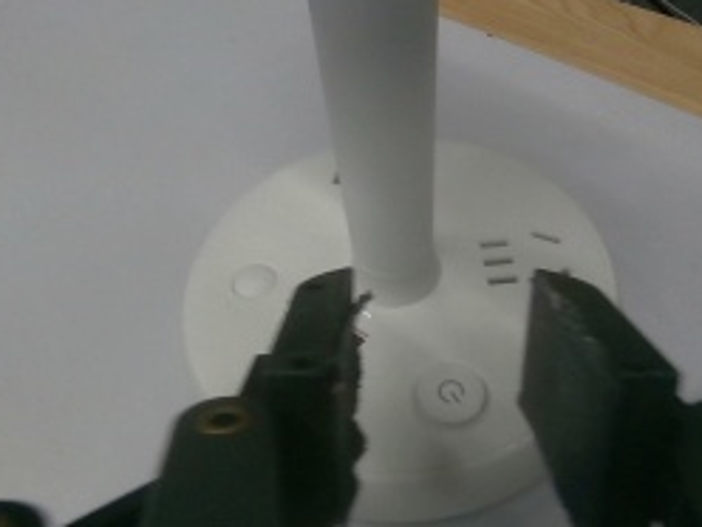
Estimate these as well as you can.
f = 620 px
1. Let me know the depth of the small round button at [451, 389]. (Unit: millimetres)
The distance between the lens and the small round button at [451, 389] is 142 millimetres.
